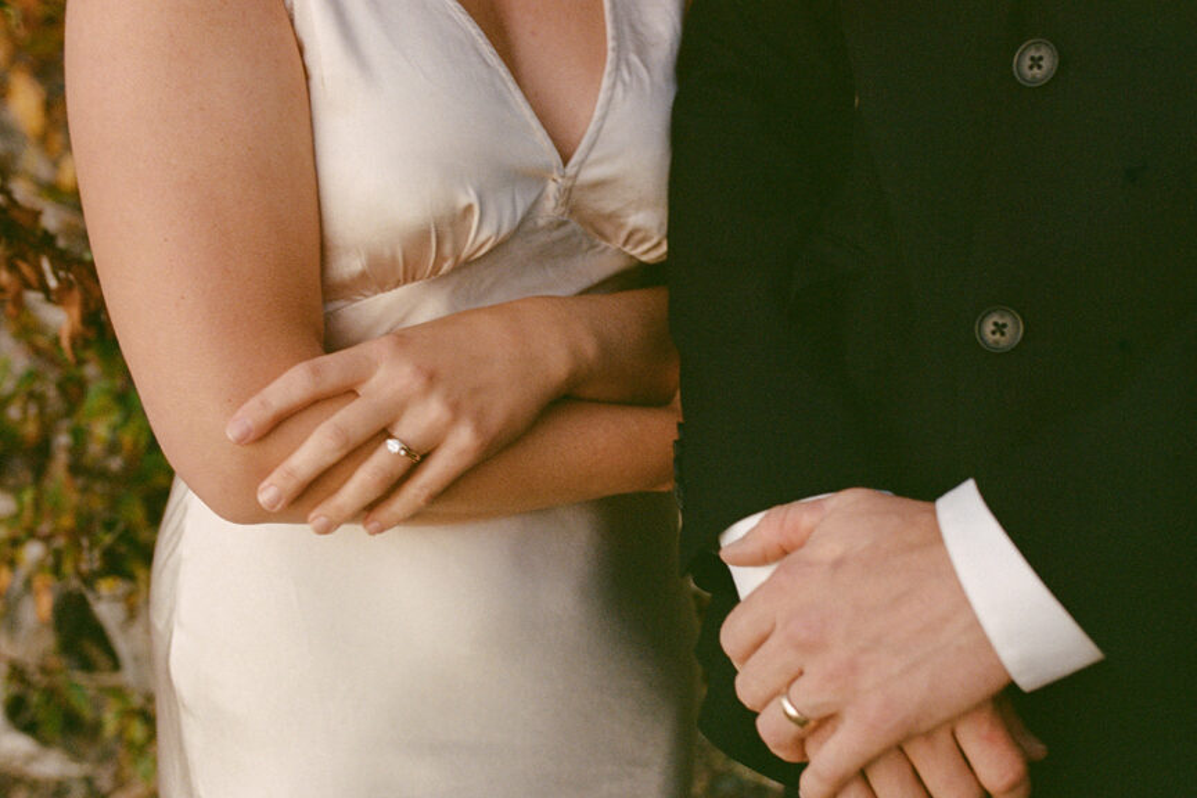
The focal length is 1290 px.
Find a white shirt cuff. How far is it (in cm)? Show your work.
Position in the image: (1009, 596)
Edge pixels: (944, 493), (1063, 675)
Apparent size = √((1063 - 944)² + (675 - 493)²) = 217 px
True size ≈ 10.0 cm
Distance = focal length · true size / apparent size = 1290 · 10.0 / 217 = 59.4 cm
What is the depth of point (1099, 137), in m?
0.615
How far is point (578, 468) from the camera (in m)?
0.792
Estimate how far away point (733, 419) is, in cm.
71.5
